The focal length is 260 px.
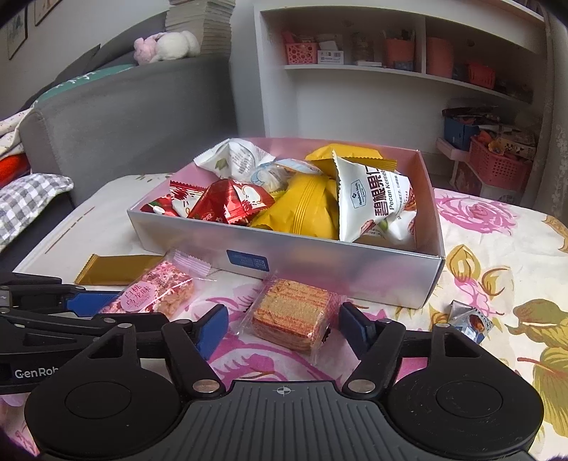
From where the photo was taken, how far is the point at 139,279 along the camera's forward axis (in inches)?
6.60

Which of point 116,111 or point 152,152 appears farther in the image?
point 152,152

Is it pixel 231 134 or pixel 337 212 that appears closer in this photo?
pixel 337 212

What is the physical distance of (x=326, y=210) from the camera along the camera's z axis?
181 millimetres

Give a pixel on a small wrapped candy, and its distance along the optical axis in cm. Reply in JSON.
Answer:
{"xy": [469, 319], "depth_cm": 12.7}

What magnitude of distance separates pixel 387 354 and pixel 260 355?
93 millimetres

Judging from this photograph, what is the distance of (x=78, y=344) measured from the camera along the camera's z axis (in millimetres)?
79

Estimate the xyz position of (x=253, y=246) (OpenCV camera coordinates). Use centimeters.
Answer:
(-2.0, 0.1, 17.2)

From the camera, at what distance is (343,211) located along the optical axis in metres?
0.17

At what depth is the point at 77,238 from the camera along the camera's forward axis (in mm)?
263

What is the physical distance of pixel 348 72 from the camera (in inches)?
34.28

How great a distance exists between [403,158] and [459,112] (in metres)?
0.81

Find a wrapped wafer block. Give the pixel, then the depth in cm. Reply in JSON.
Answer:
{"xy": [291, 316], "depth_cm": 14.1}

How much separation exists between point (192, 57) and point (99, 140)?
0.45 metres

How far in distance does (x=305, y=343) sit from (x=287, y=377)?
0.02m

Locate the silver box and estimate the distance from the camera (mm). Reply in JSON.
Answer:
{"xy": [320, 262], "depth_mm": 161}

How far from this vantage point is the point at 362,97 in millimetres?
926

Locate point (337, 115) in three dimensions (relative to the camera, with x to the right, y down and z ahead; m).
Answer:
(0.221, -0.543, 1.009)

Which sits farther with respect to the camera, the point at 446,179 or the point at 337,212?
the point at 446,179

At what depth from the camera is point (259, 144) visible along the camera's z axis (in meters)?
0.33
